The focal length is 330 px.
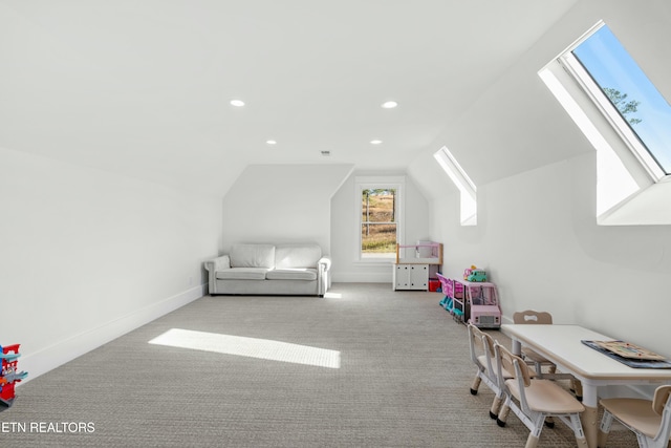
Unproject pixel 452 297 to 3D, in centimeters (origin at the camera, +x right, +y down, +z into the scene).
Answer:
(166, 104, 472)

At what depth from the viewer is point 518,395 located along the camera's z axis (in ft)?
6.01

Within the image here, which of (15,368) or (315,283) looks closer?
(15,368)

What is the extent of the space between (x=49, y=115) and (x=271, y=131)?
238cm

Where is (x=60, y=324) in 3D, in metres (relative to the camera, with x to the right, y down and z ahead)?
(-2.49, 0.91, 3.00)

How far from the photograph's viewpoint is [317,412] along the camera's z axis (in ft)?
7.26

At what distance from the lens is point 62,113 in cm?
265

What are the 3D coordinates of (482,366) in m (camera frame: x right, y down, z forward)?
(1.04, 1.01, 2.35)

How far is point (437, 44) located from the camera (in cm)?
238

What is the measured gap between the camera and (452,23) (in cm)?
214

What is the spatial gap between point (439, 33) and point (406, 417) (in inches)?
101

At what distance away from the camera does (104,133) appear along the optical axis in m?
3.16

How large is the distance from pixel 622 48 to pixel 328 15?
187 centimetres

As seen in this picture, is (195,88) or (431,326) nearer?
(195,88)

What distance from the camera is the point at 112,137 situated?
3287 mm

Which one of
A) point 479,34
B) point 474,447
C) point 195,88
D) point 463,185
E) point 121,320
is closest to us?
point 474,447

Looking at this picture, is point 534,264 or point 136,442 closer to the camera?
point 136,442

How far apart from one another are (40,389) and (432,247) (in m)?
6.33

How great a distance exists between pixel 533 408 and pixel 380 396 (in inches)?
41.0

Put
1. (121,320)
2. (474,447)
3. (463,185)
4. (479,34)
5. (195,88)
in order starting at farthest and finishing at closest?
(463,185) > (121,320) > (195,88) > (479,34) > (474,447)

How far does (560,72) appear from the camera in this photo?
254 centimetres

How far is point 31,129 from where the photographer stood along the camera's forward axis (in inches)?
101

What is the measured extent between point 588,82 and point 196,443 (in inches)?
143
